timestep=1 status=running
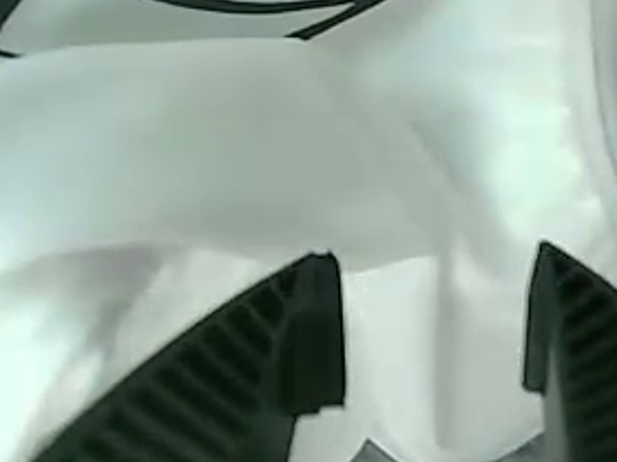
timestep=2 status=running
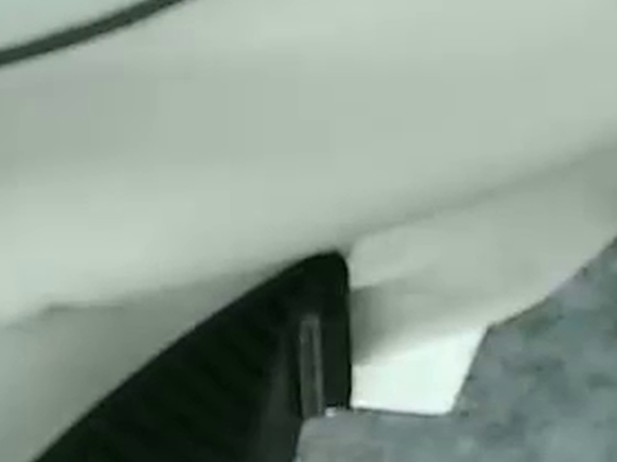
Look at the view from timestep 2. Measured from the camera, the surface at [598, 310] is 14.2 cm away.
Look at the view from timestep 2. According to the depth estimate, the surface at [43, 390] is 12.5 cm from the camera.
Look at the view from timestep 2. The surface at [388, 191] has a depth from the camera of 11.2 cm.
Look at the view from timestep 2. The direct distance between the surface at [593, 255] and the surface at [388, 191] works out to 3.7 cm.
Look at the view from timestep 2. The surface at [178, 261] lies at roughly 11.4 cm from the camera.
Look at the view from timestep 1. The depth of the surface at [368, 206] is 15.6 cm.
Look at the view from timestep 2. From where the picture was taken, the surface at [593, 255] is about 13.3 cm away.
